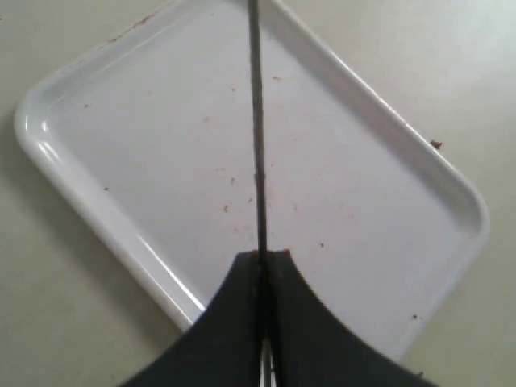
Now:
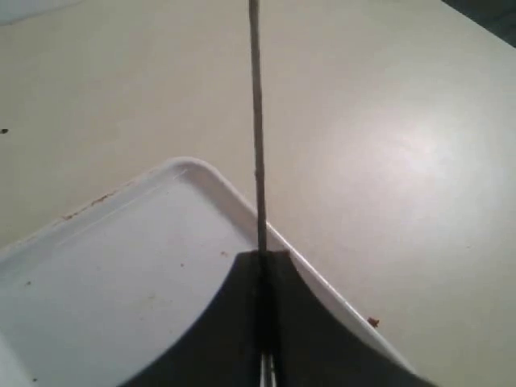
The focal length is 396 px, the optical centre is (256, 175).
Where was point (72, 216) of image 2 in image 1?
[116, 39]
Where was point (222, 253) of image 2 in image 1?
[274, 78]
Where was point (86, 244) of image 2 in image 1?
[135, 68]
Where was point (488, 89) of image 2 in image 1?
out of view
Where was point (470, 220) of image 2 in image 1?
out of view
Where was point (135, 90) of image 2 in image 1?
out of view
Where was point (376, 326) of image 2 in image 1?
[438, 148]
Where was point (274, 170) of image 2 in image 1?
out of view
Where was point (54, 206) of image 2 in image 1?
[97, 30]
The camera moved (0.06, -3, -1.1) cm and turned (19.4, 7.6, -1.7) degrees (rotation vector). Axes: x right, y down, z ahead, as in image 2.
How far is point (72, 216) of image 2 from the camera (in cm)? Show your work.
Match in image 1: (116, 39)
Lens distortion: small
Corrected for the turn = (116, 39) rotated by (-19.4, -7.6, 1.7) degrees = (66, 170)
Disparity in y = 170 - 216 = -46 px
Pixels from centre = 170 - 175 = -5 px
Depth = (focal length * move down - pixels from centre * move ahead) / disparity = (396 * (-3) - (-5) * (-1.1)) / (-46) = (-1188 - 5.5) / (-46) = -1193.5 / (-46) = 25.9 cm
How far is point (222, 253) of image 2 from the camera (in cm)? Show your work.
Match in image 1: (274, 78)
Lens distortion: small
Corrected for the turn = (274, 78) rotated by (-19.4, -7.6, 1.7) degrees = (222, 214)
Disparity in y = 214 - 253 = -39 px
Pixels from centre = 214 - 175 = 39 px
Depth = (focal length * move down - pixels from centre * move ahead) / disparity = (396 * (-3) - 39 * (-1.1)) / (-39) = (-1188 - (-42.9)) / (-39) = -1145.1 / (-39) = 29.4 cm
